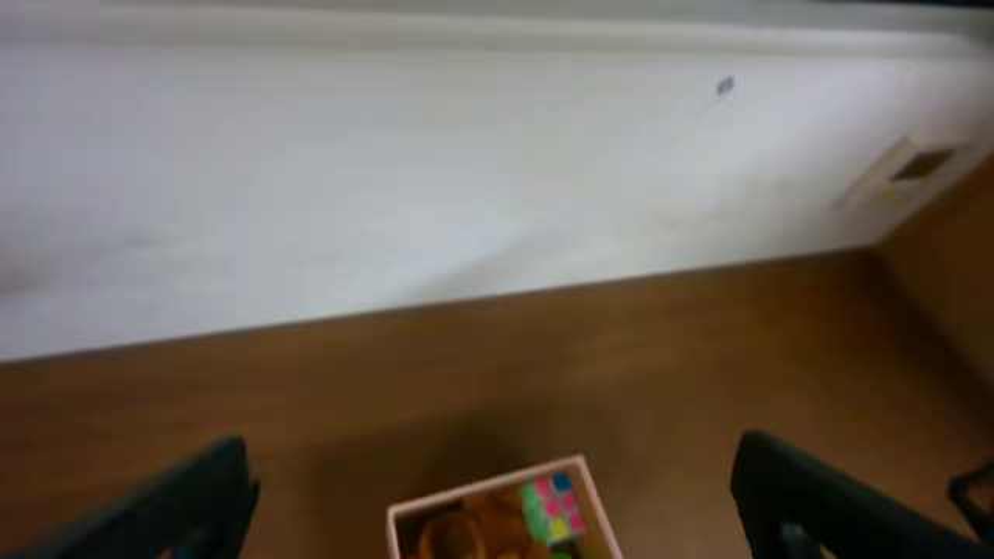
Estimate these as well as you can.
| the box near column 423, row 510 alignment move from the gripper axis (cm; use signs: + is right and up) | (-6.9, -30.3) |
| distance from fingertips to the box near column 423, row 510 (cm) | 39.1 |
